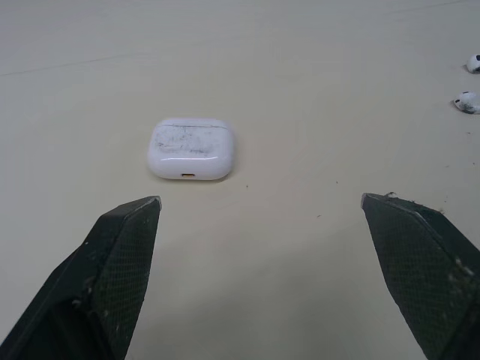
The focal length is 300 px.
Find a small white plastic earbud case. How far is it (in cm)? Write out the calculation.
Pixel: (189, 149)
Endpoints: (148, 149), (233, 149)
Apparent size = 233 - 148 = 85 px
Real size ≈ 4.7 cm
Depth = focal length · real size / apparent size = 300 · 4.7 / 85 = 16.6 cm
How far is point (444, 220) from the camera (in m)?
0.07
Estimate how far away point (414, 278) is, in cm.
7.2
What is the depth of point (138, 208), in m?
0.08
